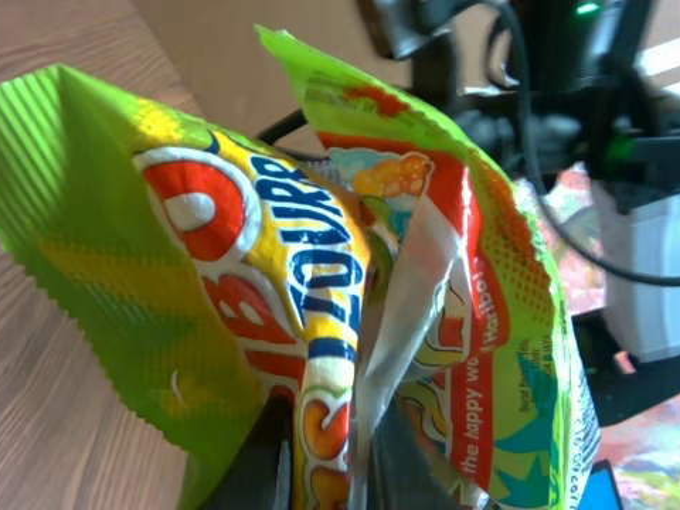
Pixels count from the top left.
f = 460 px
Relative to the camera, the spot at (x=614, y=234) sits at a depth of 34.2 centimetres.
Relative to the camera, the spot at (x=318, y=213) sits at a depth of 8.8 centimetres.
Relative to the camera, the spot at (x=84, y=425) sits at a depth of 36.9 centimetres.
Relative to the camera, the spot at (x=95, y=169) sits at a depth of 8.0 centimetres.
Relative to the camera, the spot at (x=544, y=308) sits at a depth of 10.2 centimetres.
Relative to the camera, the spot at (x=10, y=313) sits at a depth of 34.4 centimetres.
